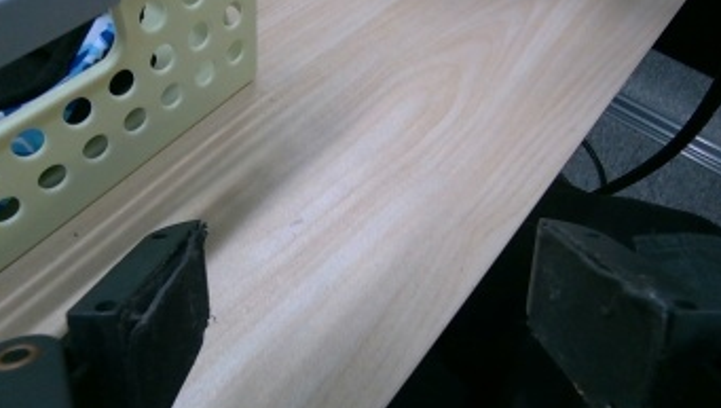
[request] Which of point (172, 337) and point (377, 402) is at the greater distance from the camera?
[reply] point (377, 402)
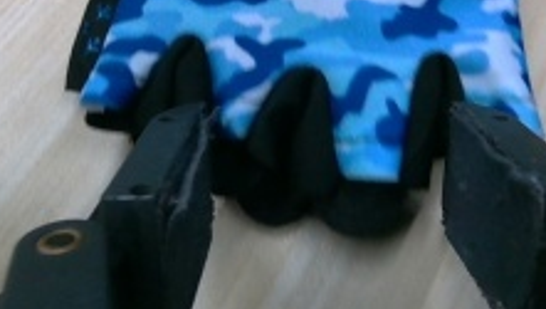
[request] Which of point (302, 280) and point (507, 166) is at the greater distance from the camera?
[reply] point (302, 280)
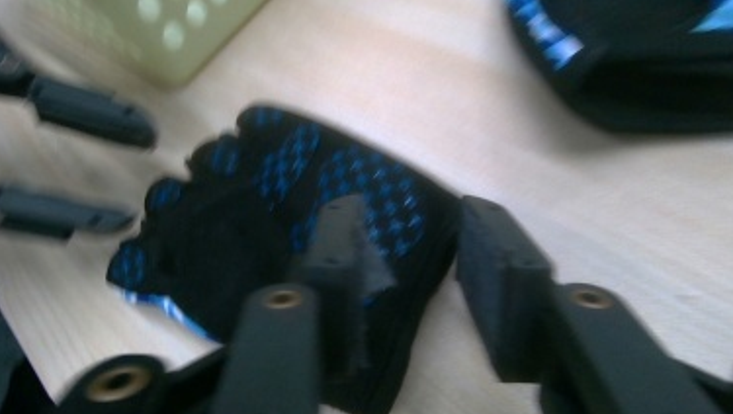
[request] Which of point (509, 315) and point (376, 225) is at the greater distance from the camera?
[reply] point (376, 225)
